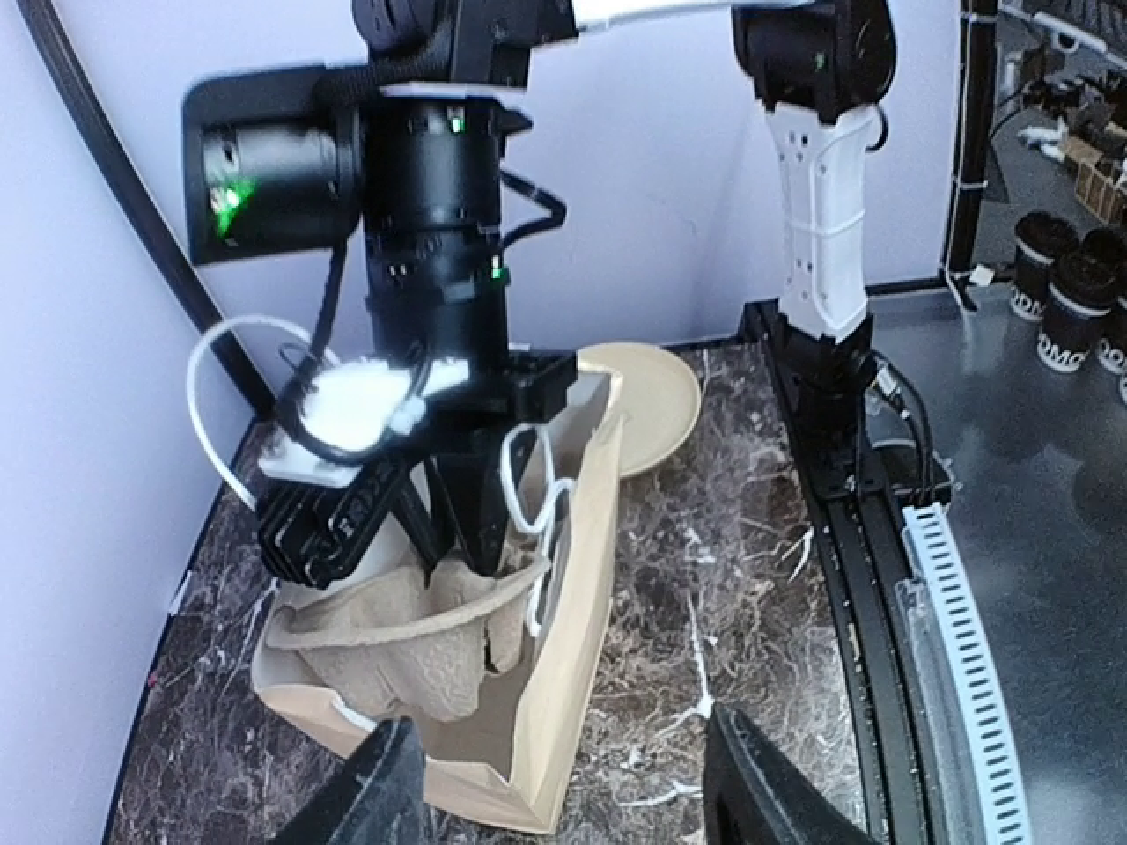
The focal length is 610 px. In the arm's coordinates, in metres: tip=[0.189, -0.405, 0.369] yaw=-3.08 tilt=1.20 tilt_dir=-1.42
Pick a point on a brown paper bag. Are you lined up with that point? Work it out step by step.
Brown paper bag: pixel (541, 705)
Spot straight below the gripper: below the picture
Error right in the picture: about -0.037 m
Error up in the picture: about 0.048 m
Picture right, in the arm's axes = (cos(yaw), sin(yaw)) = (cos(-3.08), sin(-3.08)) = (-0.998, -0.062)
Picture up, in the arm's axes = (-sin(yaw), cos(yaw)) = (0.062, -0.998)
Move = error right * picture right + error up * picture up = -0.037 * (-0.998, -0.062) + 0.048 * (0.062, -0.998) = (0.040, -0.046) m
Target = tip + move = (0.189, -0.405) + (0.040, -0.046) = (0.229, -0.451) m
Distance to move = sqrt(0.040^2 + (-0.046)^2) = 0.061 m
Lined up (within 0.02 m)? 0.061 >= 0.02, so no
